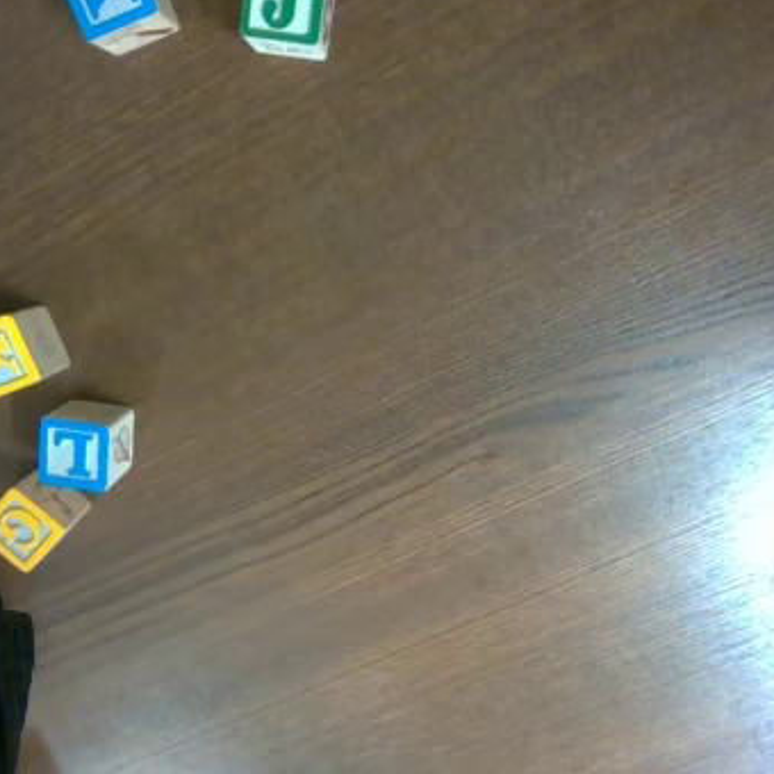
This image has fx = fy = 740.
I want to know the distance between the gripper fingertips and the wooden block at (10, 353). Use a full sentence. Measured from the fingertips, the wooden block at (10, 353) is 26.2 centimeters away.
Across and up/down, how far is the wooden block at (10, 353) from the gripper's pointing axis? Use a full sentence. In the end effector's frame, pointing the fingers straight at the wooden block at (10, 353) calls for a shift of 15.2 centimeters to the left and 5.3 centimeters down.
